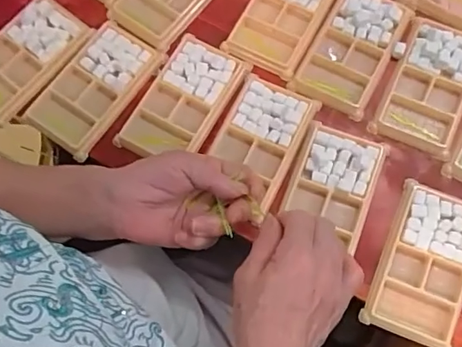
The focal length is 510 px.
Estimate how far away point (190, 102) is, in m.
0.494
